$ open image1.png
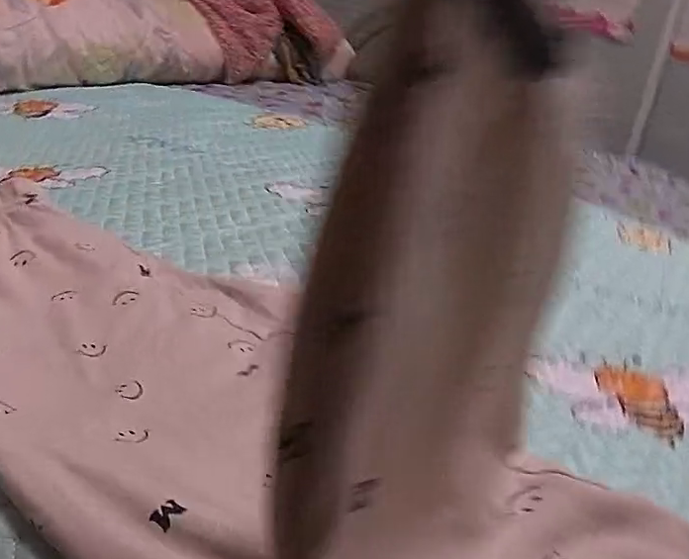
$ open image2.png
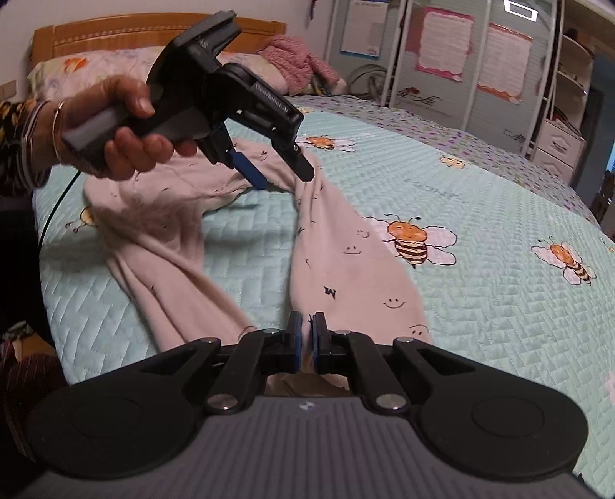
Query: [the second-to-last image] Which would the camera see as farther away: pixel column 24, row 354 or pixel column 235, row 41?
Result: pixel column 235, row 41
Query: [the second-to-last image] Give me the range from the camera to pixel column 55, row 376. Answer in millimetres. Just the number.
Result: 290
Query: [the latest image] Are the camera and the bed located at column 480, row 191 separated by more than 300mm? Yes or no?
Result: yes
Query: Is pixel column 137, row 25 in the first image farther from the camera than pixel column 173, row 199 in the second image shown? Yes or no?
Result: yes
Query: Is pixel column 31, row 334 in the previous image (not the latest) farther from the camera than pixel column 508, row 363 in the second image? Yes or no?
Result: yes
